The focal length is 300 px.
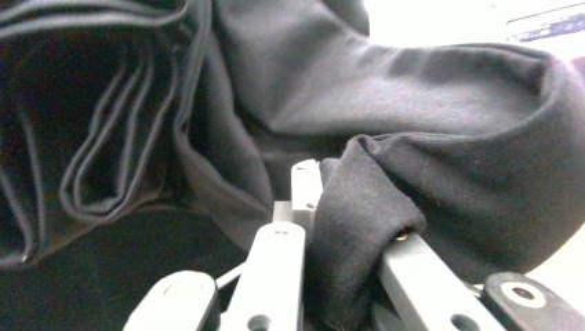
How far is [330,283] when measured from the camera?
70mm

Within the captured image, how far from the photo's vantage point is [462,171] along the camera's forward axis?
0.279 feet

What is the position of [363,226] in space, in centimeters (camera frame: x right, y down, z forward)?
(1.6, 1.4, 6.8)

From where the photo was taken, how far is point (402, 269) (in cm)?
5.8

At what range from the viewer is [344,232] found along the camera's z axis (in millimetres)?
70

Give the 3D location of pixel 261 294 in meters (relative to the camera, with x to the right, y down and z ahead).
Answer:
(-0.005, 0.023, 0.054)

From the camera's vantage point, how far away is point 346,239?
0.227ft

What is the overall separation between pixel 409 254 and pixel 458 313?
0.01 metres

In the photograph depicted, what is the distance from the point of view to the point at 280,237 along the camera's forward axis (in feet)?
0.23

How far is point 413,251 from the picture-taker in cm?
6.3

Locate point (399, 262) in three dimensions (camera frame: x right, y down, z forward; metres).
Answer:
(0.022, 0.020, 0.060)

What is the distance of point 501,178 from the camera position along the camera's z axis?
8.4 centimetres

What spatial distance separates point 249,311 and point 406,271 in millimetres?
31

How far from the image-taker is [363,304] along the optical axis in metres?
0.07
